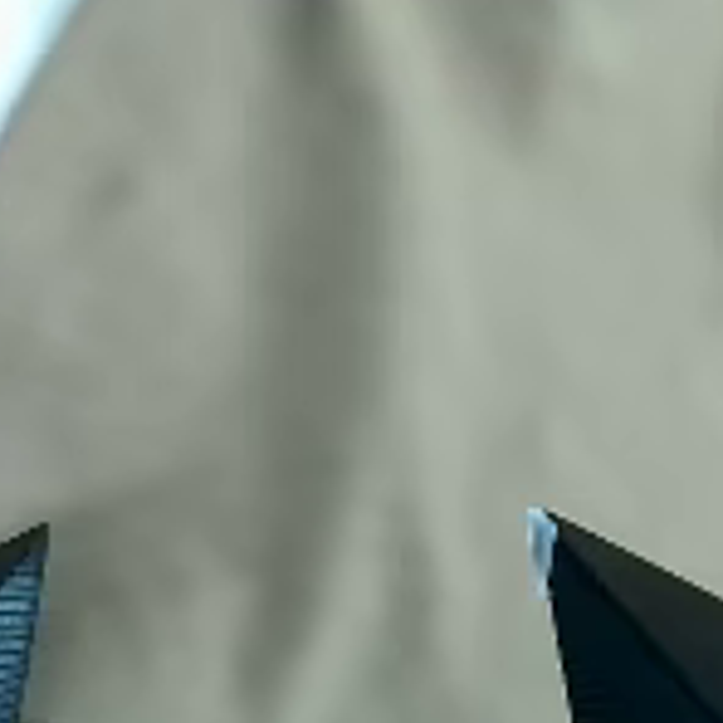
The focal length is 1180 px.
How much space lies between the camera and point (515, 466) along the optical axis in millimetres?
294

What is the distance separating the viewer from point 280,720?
10.53 inches

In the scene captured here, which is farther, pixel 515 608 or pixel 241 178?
pixel 515 608

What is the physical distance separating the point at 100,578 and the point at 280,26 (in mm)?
112

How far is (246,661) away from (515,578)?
0.082 metres

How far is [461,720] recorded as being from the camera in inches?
12.10

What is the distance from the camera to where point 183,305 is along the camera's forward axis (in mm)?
222

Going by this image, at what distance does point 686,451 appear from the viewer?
0.337 meters

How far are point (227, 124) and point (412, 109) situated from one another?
4.5 cm

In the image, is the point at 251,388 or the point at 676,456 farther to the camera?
the point at 676,456

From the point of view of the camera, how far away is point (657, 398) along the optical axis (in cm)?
32.2

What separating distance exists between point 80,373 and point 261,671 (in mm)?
87

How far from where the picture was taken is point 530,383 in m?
0.289

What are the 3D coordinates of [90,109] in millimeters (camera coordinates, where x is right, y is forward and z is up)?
(-47, 201, 44)

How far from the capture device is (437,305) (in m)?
0.263

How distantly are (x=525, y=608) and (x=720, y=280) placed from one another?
103 millimetres

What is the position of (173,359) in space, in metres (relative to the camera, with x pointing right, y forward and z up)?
(-0.036, 0.224, 0.000)

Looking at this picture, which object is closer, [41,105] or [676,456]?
[41,105]

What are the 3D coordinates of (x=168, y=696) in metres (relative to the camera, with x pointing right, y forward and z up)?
(-0.041, 0.246, -0.071)

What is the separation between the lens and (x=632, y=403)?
316mm

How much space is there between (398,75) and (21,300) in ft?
0.297
